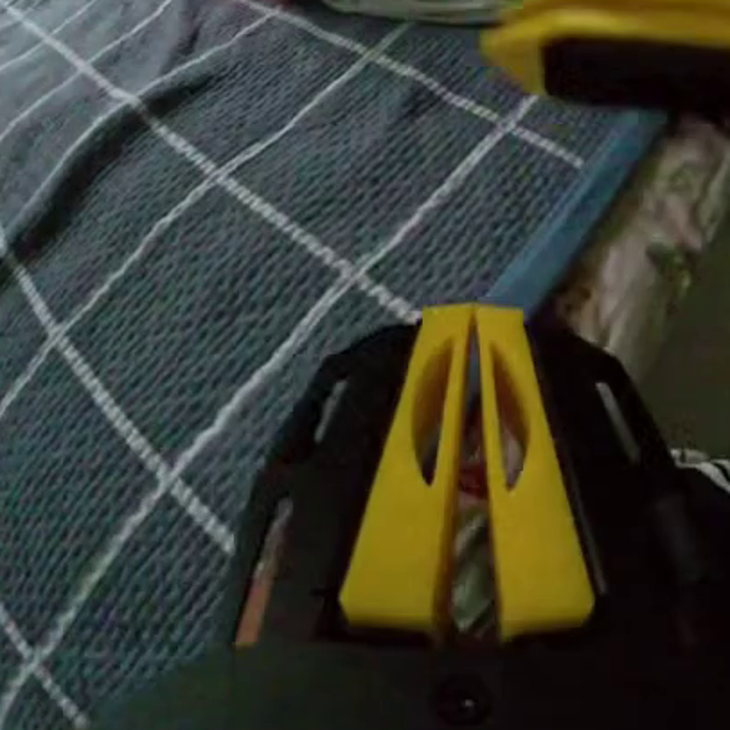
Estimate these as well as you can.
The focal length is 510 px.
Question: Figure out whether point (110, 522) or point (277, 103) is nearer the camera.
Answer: That's point (110, 522).

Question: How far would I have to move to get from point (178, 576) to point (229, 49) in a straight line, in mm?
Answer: roughly 588 mm

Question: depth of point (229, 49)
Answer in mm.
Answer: About 568 mm.

